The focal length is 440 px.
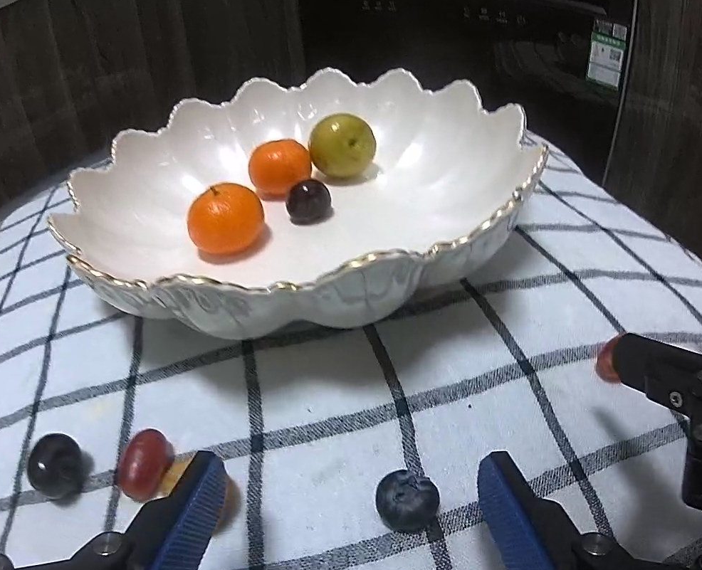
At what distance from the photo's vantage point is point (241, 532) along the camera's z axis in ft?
0.434

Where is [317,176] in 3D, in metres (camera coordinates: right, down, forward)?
(-0.024, -0.080, 0.317)

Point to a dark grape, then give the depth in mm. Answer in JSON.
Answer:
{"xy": [307, 201], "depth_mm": 262}

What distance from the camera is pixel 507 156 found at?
237 mm

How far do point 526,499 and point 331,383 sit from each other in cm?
11.3

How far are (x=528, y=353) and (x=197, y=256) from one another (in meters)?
0.193

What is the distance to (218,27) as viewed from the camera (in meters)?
0.670

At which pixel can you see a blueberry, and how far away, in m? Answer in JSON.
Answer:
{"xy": [408, 500], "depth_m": 0.127}

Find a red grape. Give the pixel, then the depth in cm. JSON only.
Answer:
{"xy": [144, 464], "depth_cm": 14.3}

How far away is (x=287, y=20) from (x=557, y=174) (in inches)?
26.56

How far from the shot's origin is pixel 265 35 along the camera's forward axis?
29.25 inches

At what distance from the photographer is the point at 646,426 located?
5.85 inches

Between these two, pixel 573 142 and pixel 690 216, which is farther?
pixel 573 142

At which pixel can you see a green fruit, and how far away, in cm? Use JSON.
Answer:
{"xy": [342, 144], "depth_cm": 28.9}

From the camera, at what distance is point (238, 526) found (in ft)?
0.440

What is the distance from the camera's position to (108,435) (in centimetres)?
16.7

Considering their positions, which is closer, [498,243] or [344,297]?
[344,297]

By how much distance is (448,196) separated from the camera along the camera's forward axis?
10.85 inches

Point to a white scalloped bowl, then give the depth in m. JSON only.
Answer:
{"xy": [356, 302], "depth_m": 0.155}

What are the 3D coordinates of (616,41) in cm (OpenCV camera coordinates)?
(30.6, -30.0, 38.8)

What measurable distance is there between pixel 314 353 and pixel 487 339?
81 mm

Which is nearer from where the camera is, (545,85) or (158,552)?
(158,552)
